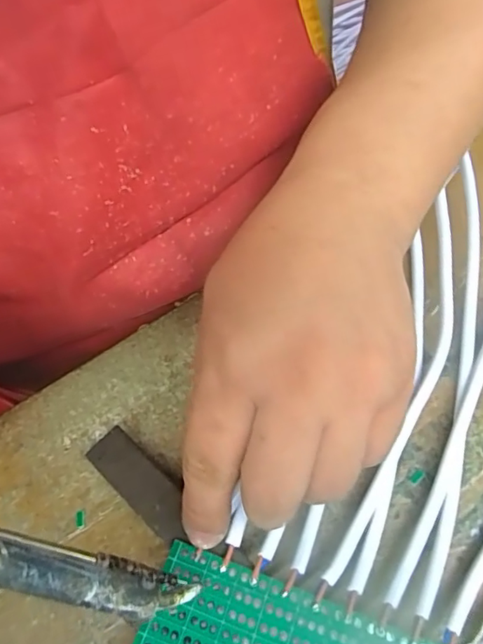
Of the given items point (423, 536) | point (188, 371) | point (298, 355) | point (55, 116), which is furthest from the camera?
point (188, 371)

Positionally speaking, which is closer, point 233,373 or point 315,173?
point 233,373

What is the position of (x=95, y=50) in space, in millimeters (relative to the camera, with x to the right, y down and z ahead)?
(-48, -89, 175)

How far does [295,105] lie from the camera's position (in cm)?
25.3

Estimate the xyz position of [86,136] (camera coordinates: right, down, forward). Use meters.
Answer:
(-0.056, -0.067, 0.190)

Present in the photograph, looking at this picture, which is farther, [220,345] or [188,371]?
[188,371]

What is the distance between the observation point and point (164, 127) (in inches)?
8.19

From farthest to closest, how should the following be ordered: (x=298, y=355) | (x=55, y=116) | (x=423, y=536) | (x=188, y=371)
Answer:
(x=188, y=371) → (x=423, y=536) → (x=55, y=116) → (x=298, y=355)

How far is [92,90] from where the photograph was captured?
0.595 feet

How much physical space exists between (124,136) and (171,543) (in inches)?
6.38

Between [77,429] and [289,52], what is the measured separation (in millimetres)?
201

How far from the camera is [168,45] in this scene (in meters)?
0.190

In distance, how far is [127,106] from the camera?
190 mm

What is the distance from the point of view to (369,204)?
0.197 m

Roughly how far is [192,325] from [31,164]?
4.39 inches

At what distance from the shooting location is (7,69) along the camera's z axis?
0.184 meters

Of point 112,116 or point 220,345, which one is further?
point 112,116

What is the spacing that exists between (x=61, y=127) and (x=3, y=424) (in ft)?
0.488

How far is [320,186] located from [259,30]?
0.072m

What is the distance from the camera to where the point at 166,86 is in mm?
198

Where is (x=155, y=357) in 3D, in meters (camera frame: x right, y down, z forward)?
(-0.045, 0.018, 0.269)

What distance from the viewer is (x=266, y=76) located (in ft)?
0.756

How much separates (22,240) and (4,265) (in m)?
0.017
